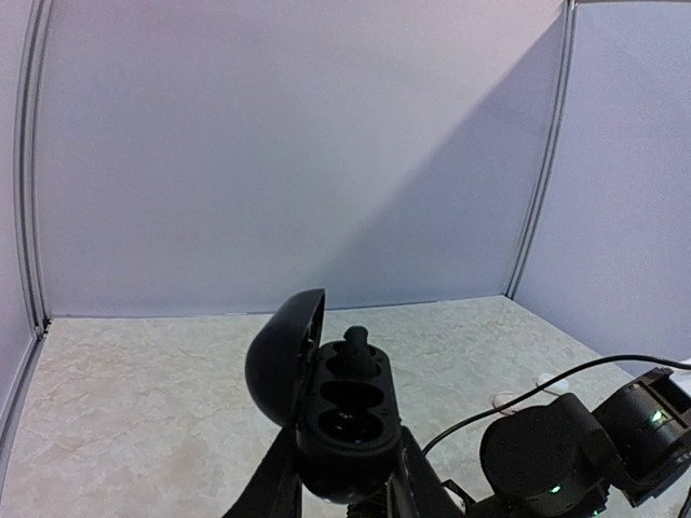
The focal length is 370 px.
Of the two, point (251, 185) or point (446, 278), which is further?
point (446, 278)

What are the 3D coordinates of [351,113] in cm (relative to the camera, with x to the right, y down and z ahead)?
(1.7, -25.8, 64.4)

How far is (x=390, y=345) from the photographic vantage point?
0.651 metres

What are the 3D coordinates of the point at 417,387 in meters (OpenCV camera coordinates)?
(0.117, 0.209, 0.540)

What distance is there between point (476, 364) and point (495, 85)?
2.075 feet

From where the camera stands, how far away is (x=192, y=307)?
63.5 cm

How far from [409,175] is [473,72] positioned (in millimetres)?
291

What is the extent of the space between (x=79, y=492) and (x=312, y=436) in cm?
36.6

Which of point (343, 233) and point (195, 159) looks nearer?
point (195, 159)

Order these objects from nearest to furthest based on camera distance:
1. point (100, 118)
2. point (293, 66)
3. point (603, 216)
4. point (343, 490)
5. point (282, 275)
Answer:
point (343, 490) < point (100, 118) < point (293, 66) < point (282, 275) < point (603, 216)

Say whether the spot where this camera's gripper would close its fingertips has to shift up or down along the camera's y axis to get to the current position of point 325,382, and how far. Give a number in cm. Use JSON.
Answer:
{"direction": "up", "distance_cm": 1.9}

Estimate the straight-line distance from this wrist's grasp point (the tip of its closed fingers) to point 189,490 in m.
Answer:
0.318

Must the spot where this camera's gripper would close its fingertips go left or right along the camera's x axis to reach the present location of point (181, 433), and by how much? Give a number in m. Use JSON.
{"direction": "left", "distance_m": 0.188}

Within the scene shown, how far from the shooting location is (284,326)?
98mm

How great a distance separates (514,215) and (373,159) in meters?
0.502

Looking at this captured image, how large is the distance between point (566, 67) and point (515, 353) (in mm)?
818

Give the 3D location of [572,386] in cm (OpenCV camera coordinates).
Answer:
(44.7, 25.8, 58.5)

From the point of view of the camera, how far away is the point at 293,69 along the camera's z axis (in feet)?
1.861

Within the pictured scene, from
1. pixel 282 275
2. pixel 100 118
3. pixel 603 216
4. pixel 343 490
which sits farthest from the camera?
pixel 603 216

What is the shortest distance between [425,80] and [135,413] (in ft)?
2.499

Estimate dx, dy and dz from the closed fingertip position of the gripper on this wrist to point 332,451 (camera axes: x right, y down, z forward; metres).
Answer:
(-0.002, -0.012, -0.024)

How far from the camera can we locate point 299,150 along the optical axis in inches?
24.61

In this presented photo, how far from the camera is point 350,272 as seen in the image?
0.766m

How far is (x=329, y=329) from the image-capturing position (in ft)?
2.198

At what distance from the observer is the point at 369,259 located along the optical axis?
776 millimetres

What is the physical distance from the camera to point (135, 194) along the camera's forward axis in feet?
1.726

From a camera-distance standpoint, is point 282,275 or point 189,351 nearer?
point 189,351
